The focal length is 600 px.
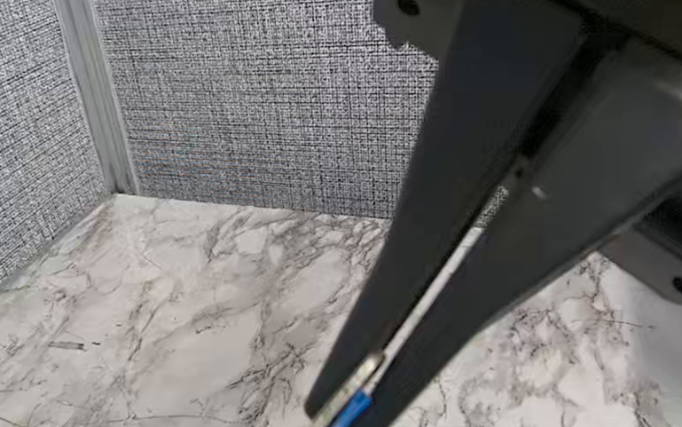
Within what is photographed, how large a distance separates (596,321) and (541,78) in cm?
50.9

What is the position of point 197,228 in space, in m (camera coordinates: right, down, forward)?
(-0.186, 0.019, 0.741)

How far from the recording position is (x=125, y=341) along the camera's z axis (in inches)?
22.18

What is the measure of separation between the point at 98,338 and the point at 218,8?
411 mm

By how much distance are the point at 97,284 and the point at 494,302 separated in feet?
2.053

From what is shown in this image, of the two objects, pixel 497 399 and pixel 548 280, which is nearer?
pixel 548 280

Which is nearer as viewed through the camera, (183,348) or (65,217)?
(183,348)

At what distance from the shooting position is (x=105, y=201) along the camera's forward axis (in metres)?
0.829

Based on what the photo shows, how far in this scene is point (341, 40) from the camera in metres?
0.722

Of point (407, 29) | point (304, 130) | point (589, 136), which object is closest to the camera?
point (589, 136)

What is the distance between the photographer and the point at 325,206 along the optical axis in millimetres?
831

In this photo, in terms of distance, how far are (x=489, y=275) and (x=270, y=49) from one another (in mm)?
685

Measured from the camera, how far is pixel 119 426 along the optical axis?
0.474 metres

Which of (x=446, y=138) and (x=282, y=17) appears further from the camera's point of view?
(x=282, y=17)

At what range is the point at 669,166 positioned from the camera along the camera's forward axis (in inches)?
3.97

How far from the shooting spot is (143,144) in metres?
0.874

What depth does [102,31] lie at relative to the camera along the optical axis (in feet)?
2.640

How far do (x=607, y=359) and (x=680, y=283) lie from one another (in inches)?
16.12

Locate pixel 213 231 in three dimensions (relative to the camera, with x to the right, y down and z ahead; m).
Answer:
(-0.164, 0.022, 0.733)

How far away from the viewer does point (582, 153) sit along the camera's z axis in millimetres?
104

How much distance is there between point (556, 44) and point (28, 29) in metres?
0.789

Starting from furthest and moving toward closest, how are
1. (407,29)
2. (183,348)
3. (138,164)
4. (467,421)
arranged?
(138,164) → (183,348) → (467,421) → (407,29)

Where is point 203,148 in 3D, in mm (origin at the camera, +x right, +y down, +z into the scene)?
(-203, -86, 847)
